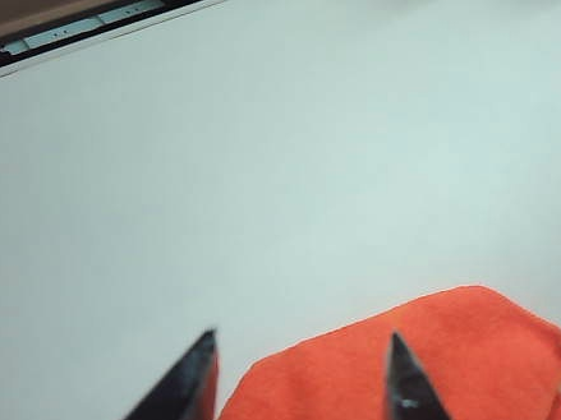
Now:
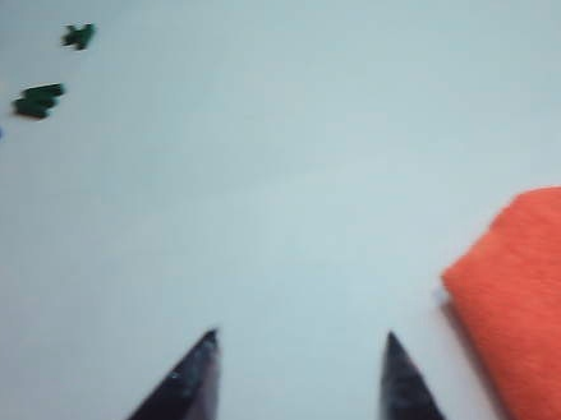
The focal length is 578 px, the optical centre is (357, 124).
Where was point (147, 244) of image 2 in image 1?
out of view
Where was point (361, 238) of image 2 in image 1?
out of view
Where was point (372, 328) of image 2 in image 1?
out of view
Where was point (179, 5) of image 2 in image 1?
out of view
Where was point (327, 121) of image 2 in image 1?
[64, 306]
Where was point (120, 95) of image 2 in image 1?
out of view
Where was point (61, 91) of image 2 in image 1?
out of view
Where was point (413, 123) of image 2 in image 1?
[154, 285]
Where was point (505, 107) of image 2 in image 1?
[245, 243]
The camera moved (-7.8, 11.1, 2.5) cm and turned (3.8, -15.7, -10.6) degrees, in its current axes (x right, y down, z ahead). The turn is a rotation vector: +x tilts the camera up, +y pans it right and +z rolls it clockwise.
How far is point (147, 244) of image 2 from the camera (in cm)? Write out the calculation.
In image 1: out of view, so can't triangulate
Depth by eye ≈ 28.0 cm
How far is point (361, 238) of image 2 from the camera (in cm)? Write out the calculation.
In image 1: out of view, so can't triangulate
Depth by eye ≈ 28.1 cm
